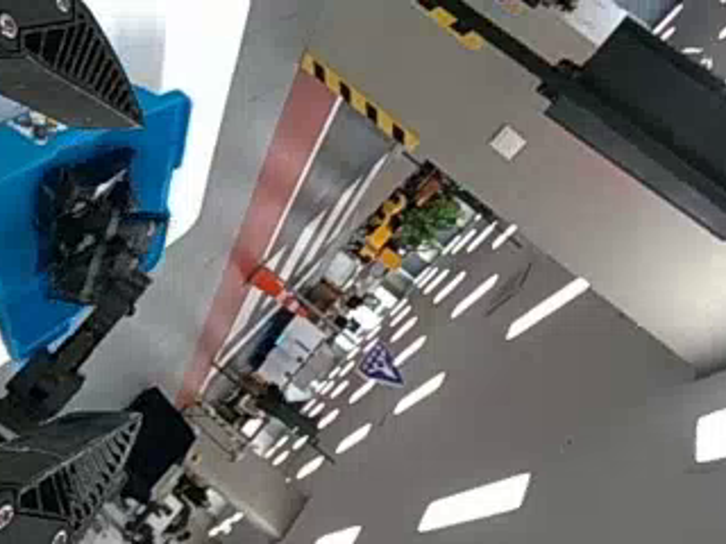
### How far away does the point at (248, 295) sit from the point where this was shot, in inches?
Depth: 221.9 in.

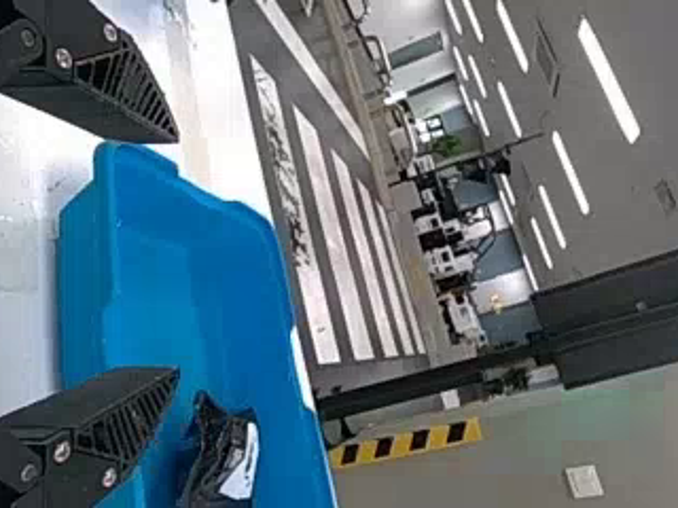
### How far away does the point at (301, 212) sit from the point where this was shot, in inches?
Depth: 128.1 in.

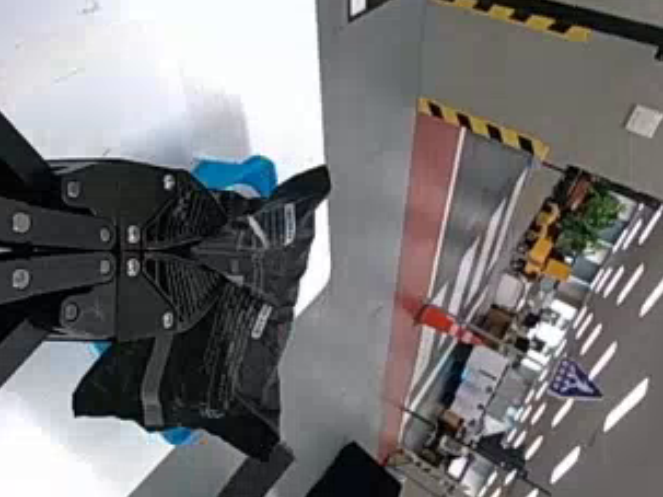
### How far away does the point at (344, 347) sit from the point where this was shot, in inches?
Depth: 144.3 in.

